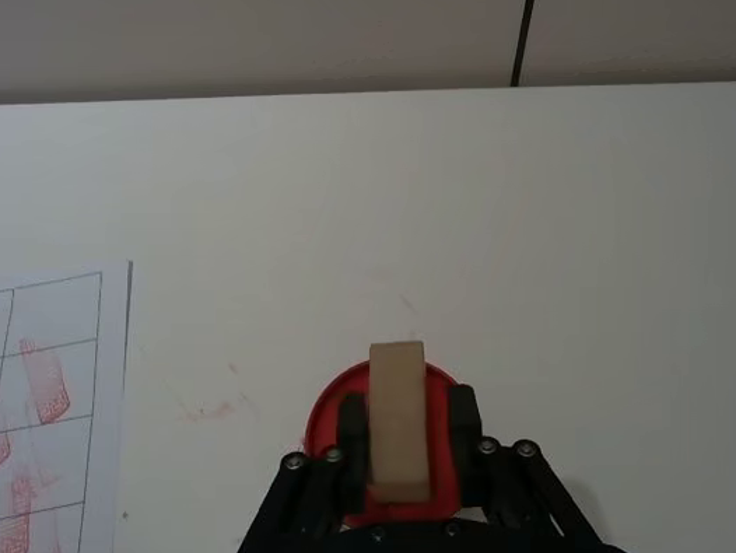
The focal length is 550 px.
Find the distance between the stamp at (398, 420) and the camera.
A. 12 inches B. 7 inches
B
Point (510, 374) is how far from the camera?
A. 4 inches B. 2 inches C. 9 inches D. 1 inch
C
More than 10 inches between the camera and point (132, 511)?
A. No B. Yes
A
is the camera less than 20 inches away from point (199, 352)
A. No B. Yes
B
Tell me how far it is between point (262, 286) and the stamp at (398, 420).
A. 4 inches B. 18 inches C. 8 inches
A
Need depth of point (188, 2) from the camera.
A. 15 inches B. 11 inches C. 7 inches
B
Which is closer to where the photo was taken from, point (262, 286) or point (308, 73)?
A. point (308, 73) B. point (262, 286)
B
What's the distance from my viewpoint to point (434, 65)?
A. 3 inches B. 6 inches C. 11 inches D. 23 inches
C
